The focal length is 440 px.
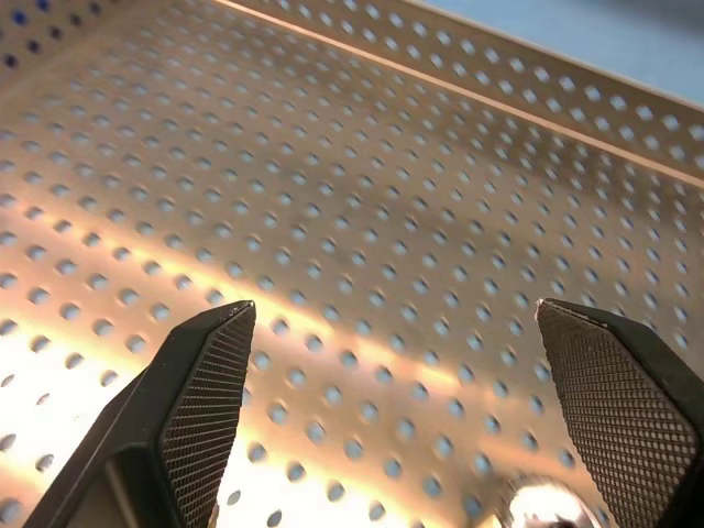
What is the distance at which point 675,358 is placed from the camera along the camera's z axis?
70mm

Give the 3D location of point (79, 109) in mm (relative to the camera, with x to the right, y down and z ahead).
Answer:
(-160, -92, 259)

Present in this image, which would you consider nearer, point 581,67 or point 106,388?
point 106,388

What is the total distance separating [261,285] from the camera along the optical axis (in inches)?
8.73

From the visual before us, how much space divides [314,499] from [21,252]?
0.179 metres

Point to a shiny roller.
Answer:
[538, 508]

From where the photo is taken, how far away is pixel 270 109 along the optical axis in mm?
285

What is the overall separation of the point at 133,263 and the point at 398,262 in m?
0.137

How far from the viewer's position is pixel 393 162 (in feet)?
0.917

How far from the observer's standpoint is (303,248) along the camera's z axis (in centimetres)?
23.7

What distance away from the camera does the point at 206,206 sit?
0.240 meters

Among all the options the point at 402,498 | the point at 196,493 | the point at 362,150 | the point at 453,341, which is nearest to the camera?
the point at 196,493

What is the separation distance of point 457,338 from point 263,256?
10.9 cm

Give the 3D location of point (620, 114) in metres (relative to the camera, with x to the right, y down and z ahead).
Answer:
(0.193, -0.104, 0.303)

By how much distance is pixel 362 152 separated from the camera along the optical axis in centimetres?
28.0

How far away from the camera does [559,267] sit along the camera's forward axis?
0.840 ft

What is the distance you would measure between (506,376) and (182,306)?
162mm

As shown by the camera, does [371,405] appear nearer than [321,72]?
Yes
